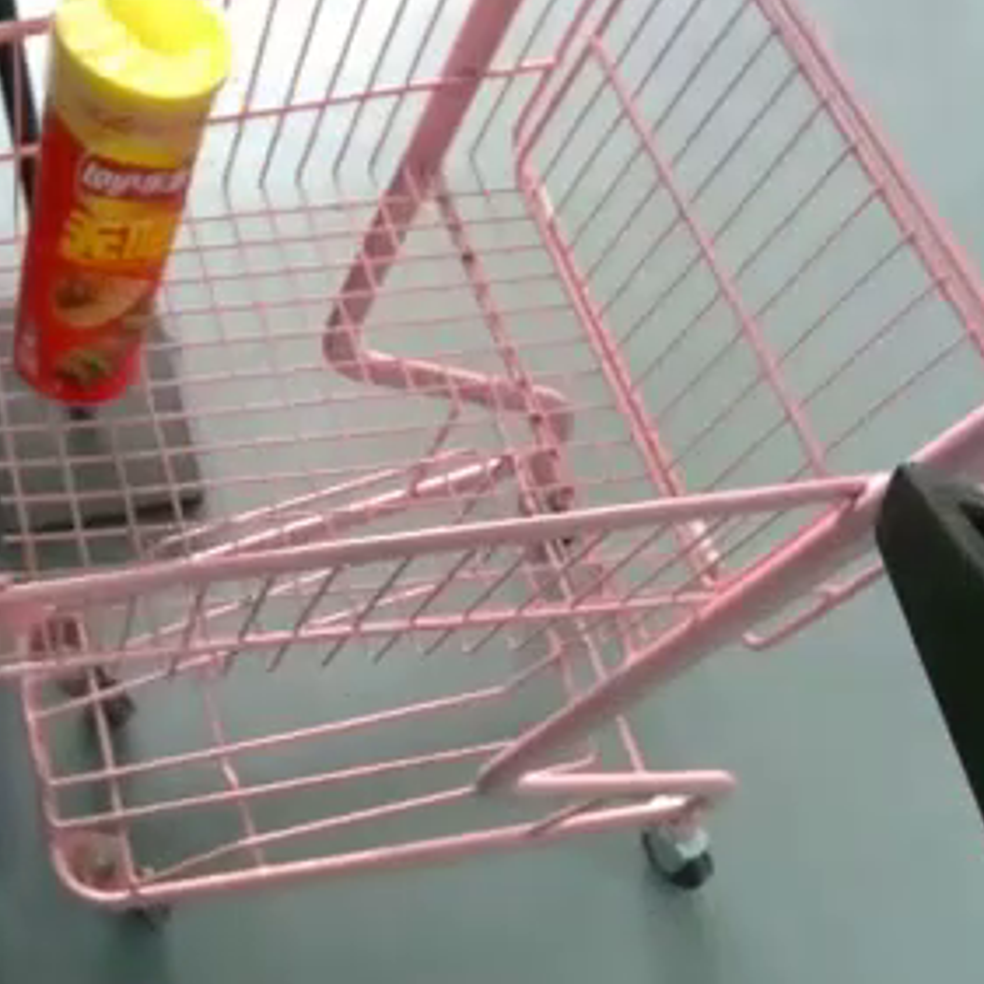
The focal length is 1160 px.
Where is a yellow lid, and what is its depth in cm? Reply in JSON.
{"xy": [134, 26], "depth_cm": 44.0}
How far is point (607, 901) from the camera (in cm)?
113.7
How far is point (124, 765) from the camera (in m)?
1.131
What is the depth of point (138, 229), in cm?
49.6
